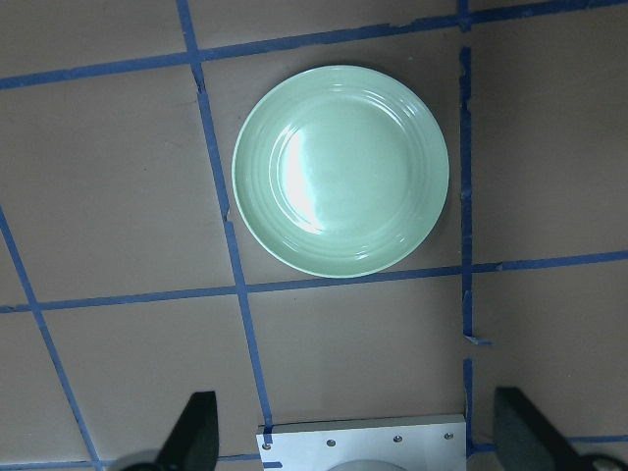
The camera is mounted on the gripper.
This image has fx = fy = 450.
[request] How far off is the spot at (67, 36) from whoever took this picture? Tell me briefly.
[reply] Looks like 40.9 cm.
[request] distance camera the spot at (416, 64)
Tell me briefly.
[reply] Estimated at 40.3 cm.
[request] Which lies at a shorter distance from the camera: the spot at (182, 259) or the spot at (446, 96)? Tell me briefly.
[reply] That's the spot at (446, 96).
